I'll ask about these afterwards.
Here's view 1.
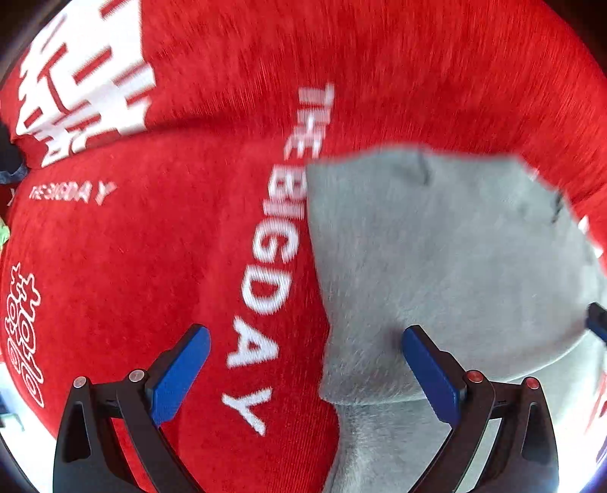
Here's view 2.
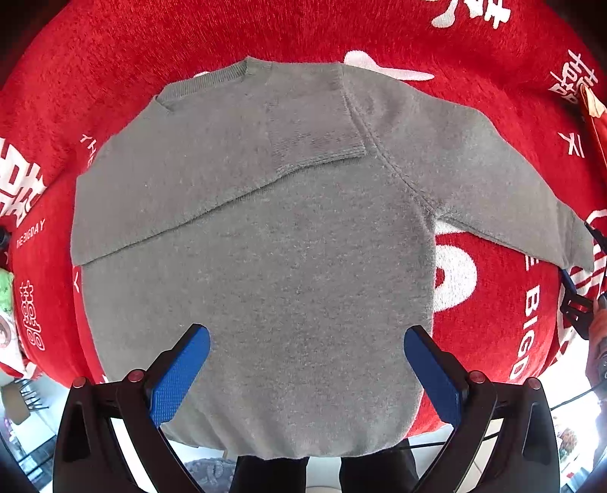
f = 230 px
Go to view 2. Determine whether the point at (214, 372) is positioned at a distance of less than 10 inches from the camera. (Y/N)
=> Y.
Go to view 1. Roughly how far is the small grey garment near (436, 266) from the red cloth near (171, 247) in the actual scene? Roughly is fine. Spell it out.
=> Eight inches.
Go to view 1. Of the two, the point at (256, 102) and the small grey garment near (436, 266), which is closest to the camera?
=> The small grey garment near (436, 266).
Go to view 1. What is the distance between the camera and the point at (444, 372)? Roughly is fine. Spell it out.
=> Three inches.
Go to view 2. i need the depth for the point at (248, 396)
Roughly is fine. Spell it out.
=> Seven inches.
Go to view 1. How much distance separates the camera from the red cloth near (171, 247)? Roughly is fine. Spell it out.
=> Seven inches.
